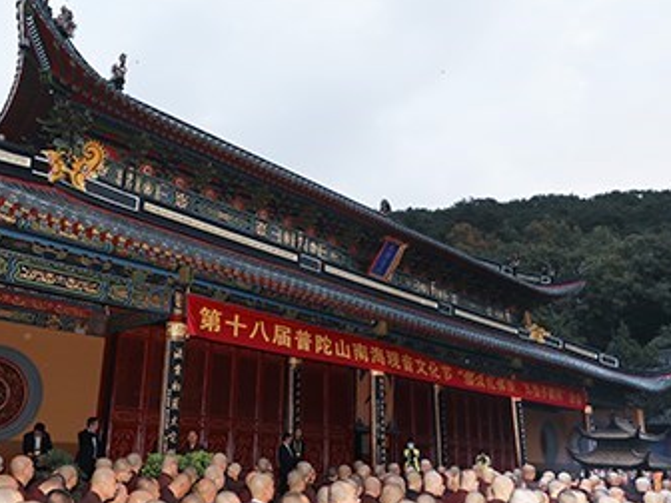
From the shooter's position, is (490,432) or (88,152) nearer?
(88,152)

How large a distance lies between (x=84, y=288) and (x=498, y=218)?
58.9m

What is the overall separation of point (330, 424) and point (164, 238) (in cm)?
640

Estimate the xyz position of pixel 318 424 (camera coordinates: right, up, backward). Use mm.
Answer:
(-384, -3762, -13253)

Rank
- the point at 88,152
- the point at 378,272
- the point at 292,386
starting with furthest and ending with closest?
1. the point at 378,272
2. the point at 292,386
3. the point at 88,152

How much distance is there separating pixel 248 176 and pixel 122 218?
11.7ft

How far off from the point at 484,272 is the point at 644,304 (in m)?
31.8

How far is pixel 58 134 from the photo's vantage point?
10.3m

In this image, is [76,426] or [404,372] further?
[404,372]

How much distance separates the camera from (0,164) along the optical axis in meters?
8.55

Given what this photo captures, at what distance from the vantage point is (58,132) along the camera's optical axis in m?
10.3

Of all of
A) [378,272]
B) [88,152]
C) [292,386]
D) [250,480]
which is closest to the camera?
[250,480]

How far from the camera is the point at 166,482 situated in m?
7.00

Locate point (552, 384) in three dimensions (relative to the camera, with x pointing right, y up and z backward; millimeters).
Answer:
(6675, -4146, -19414)

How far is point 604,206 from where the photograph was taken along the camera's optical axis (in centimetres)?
6830

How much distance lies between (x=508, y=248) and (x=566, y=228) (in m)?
9.59

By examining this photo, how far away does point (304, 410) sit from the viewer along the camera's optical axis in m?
13.1

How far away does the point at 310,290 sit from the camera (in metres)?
10.8

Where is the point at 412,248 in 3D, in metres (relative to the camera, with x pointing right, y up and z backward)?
(2.07, 0.05, -17.18)

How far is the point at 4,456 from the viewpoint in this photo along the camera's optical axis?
10084mm

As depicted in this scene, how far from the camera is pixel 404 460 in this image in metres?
14.8

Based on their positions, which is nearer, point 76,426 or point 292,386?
point 76,426

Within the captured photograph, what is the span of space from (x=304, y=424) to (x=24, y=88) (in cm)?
828
